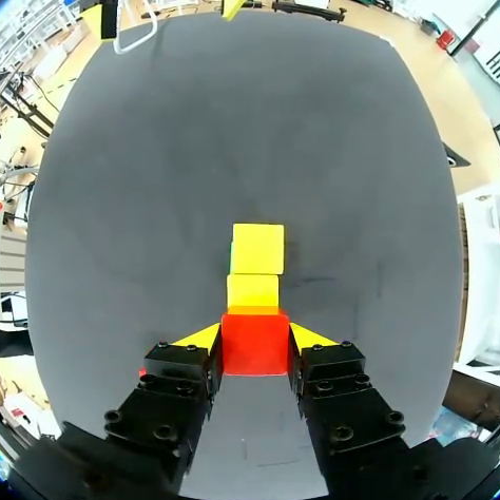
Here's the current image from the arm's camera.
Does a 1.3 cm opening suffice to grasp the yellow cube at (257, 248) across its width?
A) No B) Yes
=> A) No
